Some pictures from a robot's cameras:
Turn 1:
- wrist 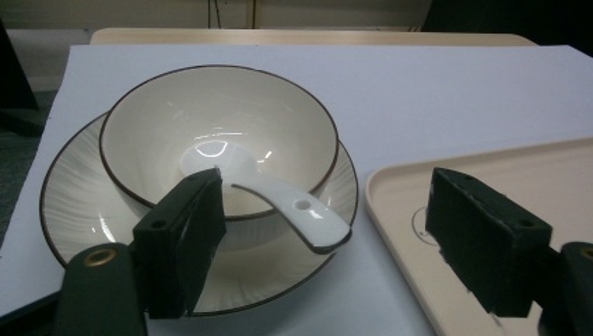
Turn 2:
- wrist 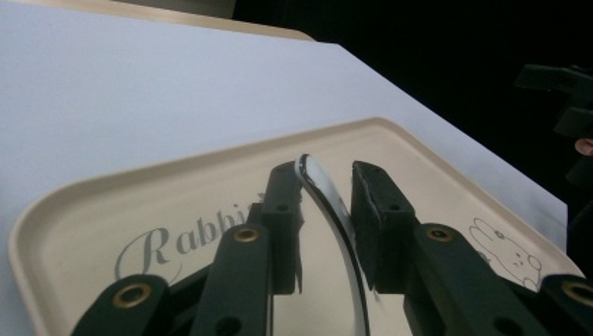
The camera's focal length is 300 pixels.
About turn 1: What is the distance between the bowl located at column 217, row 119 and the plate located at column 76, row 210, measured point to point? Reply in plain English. Around 3.7 inches, point to point.
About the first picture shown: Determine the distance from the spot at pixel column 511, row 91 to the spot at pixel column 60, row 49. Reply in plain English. Straight line: 63.2 inches.
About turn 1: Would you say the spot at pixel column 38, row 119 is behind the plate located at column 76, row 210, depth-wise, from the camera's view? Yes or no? yes
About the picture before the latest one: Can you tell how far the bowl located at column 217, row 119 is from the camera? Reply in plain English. I'd say 7.6 inches.
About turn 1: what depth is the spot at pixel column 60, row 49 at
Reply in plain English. It's roughly 50.2 inches from the lens.
